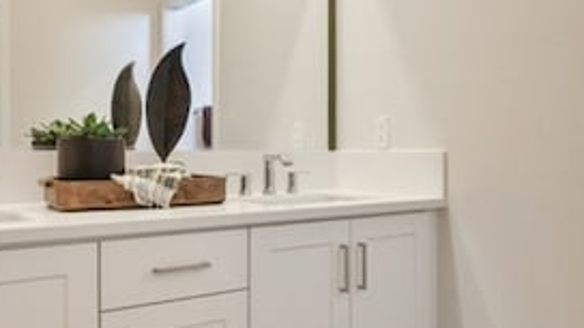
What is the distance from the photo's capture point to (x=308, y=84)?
2.29m

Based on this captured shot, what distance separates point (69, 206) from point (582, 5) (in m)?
1.40

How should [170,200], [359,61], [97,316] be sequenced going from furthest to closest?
[359,61], [170,200], [97,316]

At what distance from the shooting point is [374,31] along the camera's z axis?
83.9 inches

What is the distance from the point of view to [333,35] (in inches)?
90.6

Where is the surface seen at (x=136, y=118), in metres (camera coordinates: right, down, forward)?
(-0.50, -0.14, 1.90)

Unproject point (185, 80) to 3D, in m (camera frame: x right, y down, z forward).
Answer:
(-0.33, -0.26, 1.87)

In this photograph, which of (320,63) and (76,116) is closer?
(76,116)

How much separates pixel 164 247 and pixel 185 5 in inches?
38.6

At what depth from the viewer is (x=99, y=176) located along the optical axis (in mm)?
1659

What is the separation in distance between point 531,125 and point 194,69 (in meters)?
1.11

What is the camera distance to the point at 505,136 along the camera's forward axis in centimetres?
170

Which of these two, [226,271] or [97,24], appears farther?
[97,24]

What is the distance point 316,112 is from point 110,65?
796 mm

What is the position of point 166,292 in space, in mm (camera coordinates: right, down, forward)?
(-287, 293, 1363)

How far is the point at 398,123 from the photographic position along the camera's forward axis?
2.05 m

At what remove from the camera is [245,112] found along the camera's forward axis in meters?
2.19

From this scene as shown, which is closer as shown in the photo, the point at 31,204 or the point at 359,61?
the point at 31,204

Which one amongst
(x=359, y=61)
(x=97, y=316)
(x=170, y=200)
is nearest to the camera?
(x=97, y=316)

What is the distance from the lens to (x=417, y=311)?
6.08ft

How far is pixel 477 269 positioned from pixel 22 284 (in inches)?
49.3

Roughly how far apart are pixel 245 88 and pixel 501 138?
3.08ft

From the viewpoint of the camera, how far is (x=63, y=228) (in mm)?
1201
